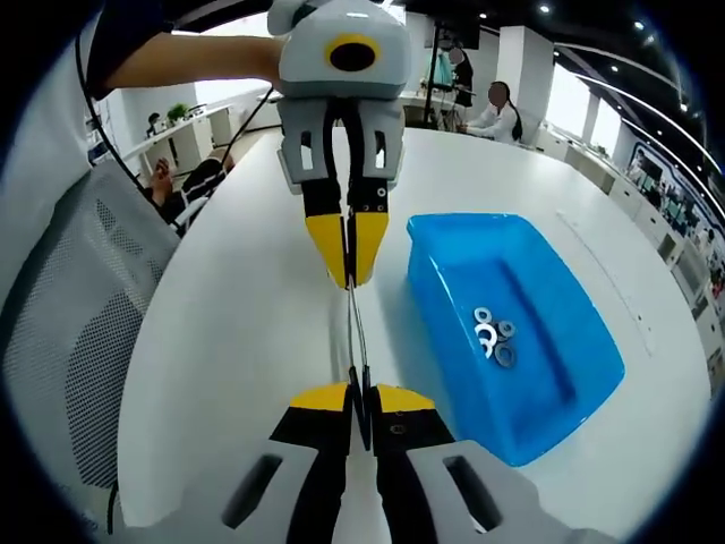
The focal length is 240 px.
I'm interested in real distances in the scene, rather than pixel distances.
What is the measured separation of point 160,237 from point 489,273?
0.36 meters

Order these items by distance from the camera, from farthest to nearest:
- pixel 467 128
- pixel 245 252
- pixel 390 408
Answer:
pixel 467 128
pixel 245 252
pixel 390 408

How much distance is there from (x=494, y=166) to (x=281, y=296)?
19.65 inches

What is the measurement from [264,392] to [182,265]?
17.3cm

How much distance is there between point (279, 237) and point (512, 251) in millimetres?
232

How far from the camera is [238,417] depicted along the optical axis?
4.56 inches

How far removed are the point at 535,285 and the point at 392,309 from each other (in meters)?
0.13

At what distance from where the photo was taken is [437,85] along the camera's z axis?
1.30m

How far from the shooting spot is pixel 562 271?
0.14 m

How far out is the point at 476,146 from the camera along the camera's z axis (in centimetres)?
52.5

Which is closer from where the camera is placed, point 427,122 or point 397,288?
point 397,288

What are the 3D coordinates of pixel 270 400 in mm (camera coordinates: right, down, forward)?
(-58, 76, 127)

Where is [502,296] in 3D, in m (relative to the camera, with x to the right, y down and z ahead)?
(0.121, 0.016, 0.184)

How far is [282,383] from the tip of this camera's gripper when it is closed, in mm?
57

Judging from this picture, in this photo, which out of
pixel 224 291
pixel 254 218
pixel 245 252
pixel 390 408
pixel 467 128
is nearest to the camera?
pixel 390 408

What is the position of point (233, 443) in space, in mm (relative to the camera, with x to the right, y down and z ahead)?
(-79, 101, 103)

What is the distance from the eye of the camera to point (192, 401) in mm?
116

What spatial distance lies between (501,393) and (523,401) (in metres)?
0.02

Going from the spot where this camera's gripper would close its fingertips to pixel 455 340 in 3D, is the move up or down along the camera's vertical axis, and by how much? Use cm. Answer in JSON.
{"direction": "up", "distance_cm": 2.7}

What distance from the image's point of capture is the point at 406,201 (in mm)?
287

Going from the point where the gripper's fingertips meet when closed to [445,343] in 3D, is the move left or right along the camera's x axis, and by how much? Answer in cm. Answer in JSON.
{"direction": "right", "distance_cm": 4.6}

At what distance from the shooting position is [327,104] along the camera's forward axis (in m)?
0.12

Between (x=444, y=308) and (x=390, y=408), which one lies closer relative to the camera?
(x=390, y=408)

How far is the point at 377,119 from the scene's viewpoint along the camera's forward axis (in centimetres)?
13.0

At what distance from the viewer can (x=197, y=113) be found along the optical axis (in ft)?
8.60

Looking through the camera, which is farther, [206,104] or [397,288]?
[206,104]

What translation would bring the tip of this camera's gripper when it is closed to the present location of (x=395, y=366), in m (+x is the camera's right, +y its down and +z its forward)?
(0.017, -0.004, 0.021)
